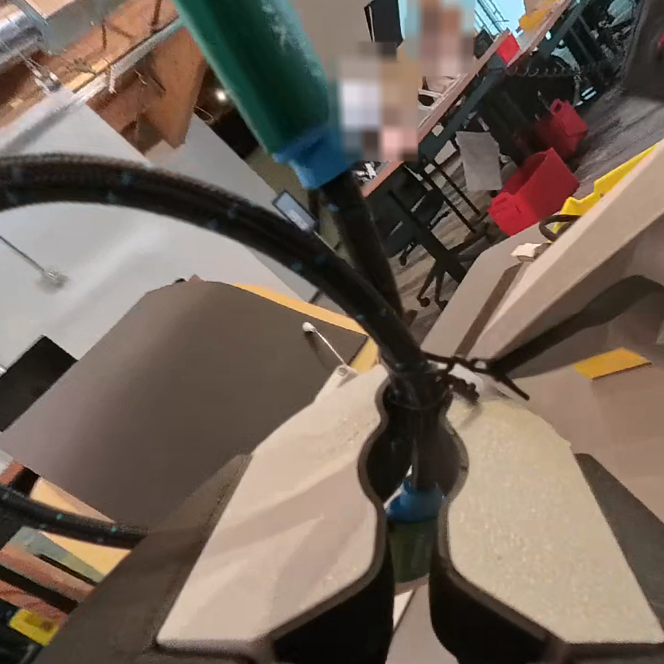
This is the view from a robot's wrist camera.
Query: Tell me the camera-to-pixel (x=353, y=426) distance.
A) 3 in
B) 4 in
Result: B) 4 in
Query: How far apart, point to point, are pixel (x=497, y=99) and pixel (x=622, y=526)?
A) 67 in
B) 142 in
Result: B) 142 in
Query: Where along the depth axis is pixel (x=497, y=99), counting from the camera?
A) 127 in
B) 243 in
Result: A) 127 in
